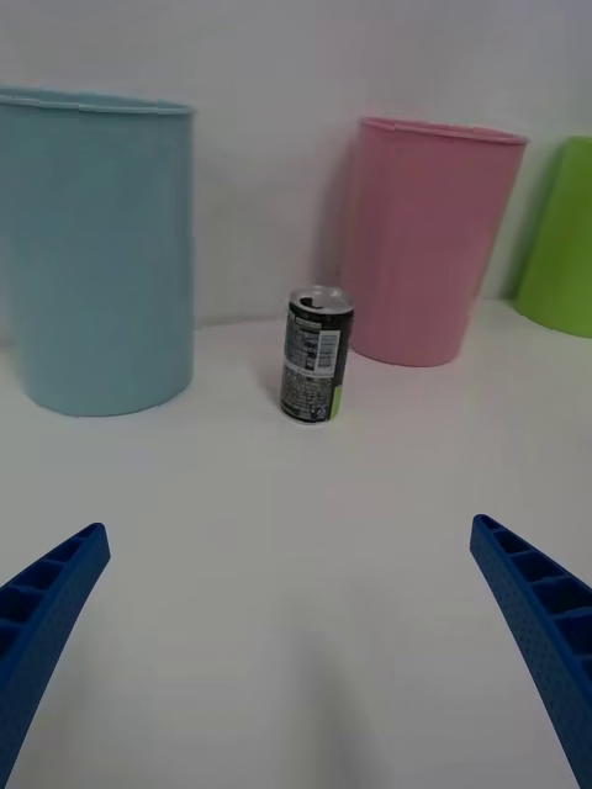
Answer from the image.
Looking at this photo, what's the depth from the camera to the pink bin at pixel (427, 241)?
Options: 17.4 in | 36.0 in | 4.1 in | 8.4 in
17.4 in
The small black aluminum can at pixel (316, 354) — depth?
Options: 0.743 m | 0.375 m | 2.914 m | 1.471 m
0.375 m
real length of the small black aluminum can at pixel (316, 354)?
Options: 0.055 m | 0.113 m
0.113 m
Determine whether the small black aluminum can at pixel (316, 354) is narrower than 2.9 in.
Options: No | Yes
Yes
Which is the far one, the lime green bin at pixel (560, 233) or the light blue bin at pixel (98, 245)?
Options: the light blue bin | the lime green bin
the lime green bin
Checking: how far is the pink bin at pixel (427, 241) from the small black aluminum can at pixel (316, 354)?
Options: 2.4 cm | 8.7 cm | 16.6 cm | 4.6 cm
16.6 cm
